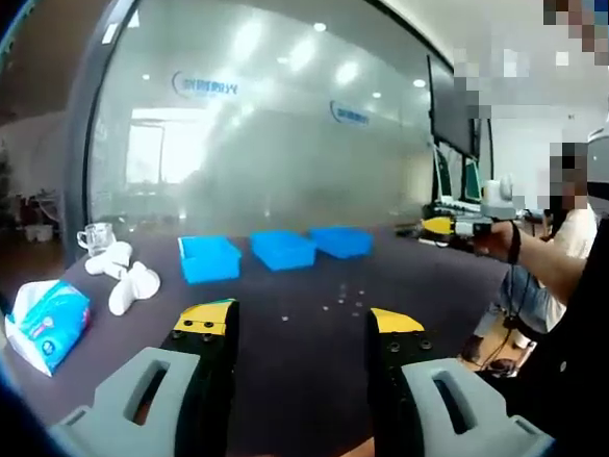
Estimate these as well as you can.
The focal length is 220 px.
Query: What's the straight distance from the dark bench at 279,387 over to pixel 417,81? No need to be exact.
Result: approximately 169 centimetres
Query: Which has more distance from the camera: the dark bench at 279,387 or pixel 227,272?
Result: pixel 227,272
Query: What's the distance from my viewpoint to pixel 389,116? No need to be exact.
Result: approximately 102 centimetres
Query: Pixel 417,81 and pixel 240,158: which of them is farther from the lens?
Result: pixel 417,81
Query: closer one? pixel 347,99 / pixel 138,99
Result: pixel 138,99
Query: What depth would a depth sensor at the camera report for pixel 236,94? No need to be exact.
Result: approximately 64 centimetres
